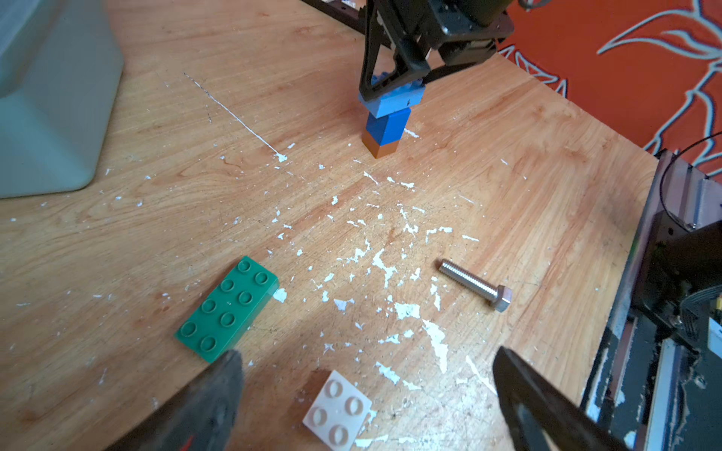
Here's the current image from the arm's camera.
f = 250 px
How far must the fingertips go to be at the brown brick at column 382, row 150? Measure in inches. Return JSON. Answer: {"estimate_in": 9.6}
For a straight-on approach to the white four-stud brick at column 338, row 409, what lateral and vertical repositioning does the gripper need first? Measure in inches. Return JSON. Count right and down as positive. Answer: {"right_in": -0.7, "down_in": 3.3}
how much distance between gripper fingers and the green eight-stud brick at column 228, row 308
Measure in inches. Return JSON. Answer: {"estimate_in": 5.0}
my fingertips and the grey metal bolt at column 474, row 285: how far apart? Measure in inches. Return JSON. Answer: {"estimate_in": 6.7}
